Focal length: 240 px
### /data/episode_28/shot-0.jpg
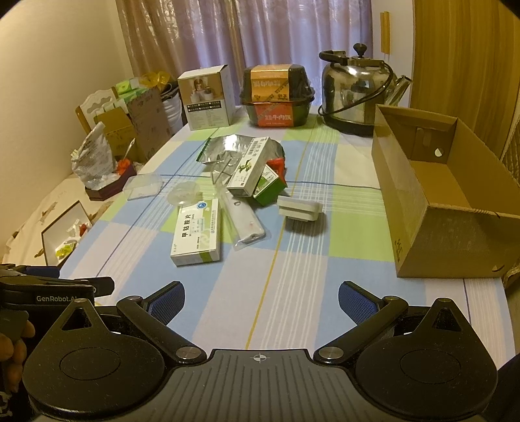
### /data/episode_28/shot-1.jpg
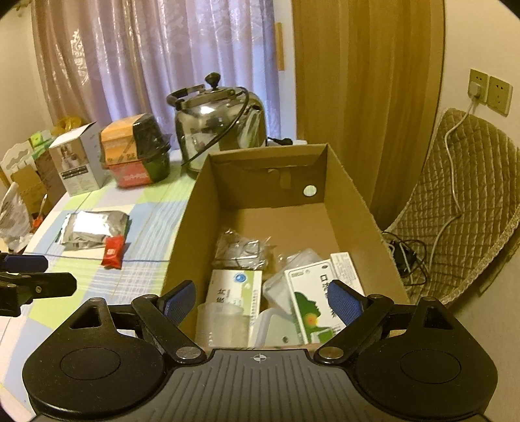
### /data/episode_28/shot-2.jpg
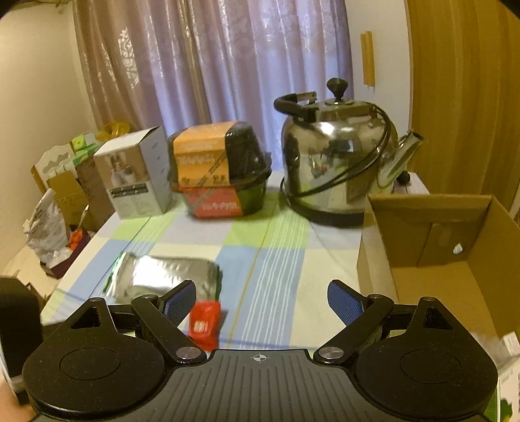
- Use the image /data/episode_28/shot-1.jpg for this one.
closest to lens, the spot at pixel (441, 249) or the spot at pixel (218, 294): The spot at pixel (218, 294)
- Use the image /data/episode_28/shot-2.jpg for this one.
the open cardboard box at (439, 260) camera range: 0.300 metres
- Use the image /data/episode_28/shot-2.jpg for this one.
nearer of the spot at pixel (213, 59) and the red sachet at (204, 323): The red sachet at (204, 323)
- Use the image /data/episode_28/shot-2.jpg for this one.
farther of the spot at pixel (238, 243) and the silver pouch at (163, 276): The spot at pixel (238, 243)
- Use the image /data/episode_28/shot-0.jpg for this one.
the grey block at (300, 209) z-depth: 0.341 metres
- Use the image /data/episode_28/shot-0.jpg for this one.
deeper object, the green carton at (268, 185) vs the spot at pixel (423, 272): The green carton at (268, 185)
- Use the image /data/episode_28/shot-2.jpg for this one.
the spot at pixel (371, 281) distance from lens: 0.239 metres
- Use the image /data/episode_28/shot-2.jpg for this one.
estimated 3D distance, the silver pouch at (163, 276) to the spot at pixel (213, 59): 1.299 metres
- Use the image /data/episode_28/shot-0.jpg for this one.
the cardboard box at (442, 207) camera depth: 0.199 metres
